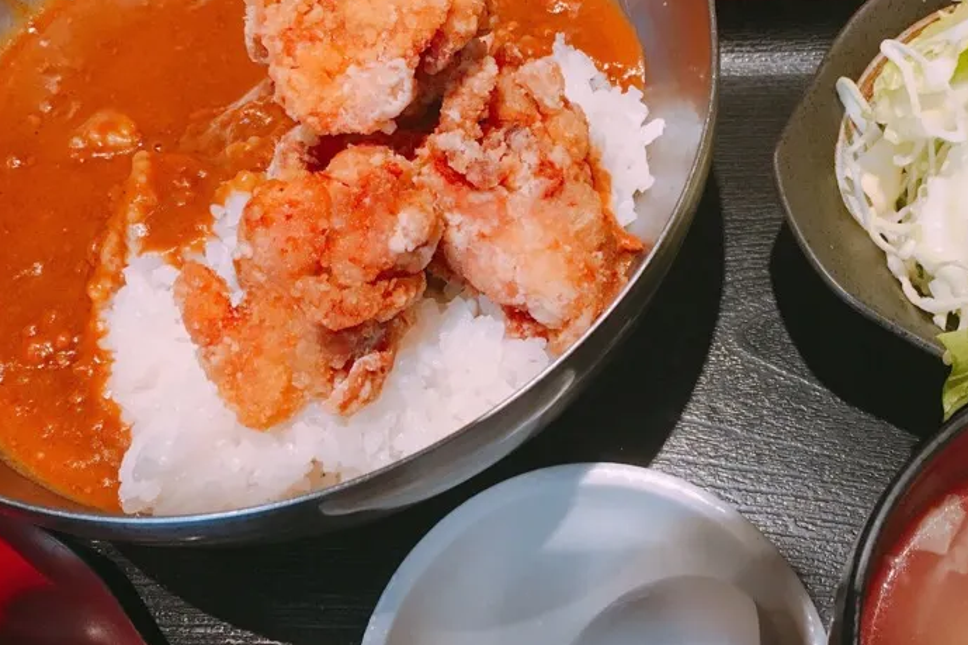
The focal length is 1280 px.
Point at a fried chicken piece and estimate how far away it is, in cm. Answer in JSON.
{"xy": [526, 200], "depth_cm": 30.5}
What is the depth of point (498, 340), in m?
0.33
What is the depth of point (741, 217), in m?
0.35
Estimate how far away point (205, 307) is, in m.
0.31
